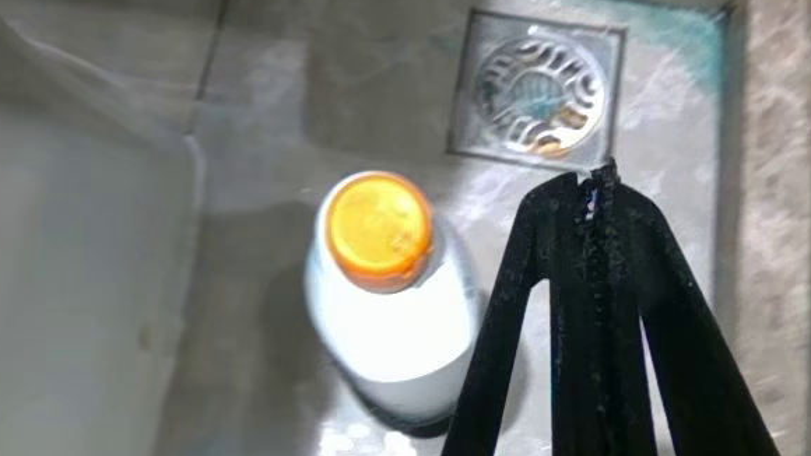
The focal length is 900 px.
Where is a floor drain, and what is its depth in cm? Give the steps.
Location: (540, 88)
Endpoints: (455, 81), (616, 104)
Span in pixels = √((616 - 455)² + (104 - 81)²) = 163 px
Physical span ≈ 10.4 cm
Distance from the camera = focal length × physical span / span in pixels = 900 × 10.4 / 163 = 57.4 cm
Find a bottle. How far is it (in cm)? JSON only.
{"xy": [389, 297], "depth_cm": 27.6}
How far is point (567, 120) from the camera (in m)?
0.573
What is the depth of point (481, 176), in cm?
56.0
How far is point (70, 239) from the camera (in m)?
0.405
